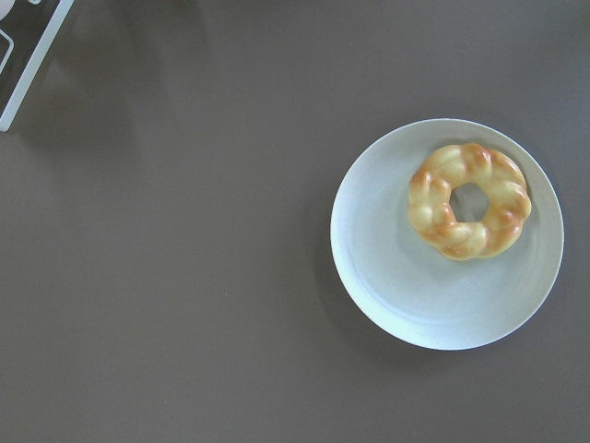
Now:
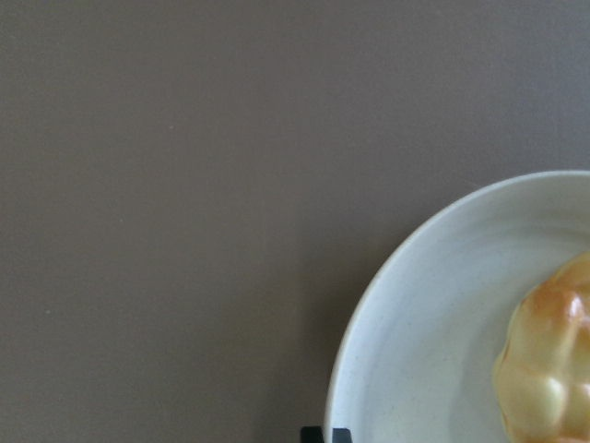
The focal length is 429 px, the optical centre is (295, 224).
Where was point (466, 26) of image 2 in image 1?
[376, 68]
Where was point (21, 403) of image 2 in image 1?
[240, 268]
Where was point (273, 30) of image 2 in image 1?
[295, 97]
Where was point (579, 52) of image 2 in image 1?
[432, 62]
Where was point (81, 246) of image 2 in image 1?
[245, 204]
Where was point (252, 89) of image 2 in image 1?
[293, 124]
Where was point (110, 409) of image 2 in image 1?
[273, 263]
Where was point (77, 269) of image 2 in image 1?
[246, 213]
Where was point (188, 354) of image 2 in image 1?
[297, 235]
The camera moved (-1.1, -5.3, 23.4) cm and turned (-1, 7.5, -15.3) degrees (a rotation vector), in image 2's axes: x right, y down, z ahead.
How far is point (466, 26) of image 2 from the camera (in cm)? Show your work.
Same point in image 1: (376, 68)
Lens distortion: small
Without the rotation = (376, 68) rotated by (1, -7.5, 15.3) degrees = (358, 82)
Shift in x = 358 − 466 = -108 px
Pixels from centre = 358 − 295 = 63 px
Depth = (focal length × move right − pixels from centre × move ahead) / shift = (429 × (-1.1) − 63 × 23.4) / (-108) = (-471.9 − 1474.2) / (-108) = -1946.1 / (-108) = 18.0 cm
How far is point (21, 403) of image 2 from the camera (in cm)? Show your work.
Same point in image 1: (240, 268)
Lens distortion: small
Without the rotation = (240, 268) rotated by (1, -7.5, 15.3) degrees = (173, 238)
Shift in y = 238 − 403 = -165 px
Pixels from centre = 238 − 224 = 14 px
Depth = (focal length × move down − pixels from centre × move ahead) / shift = (429 × (-5.3) − 14 × 23.4) / (-165) = (-2273.7 − 327.6) / (-165) = -2601.3 / (-165) = 15.8 cm
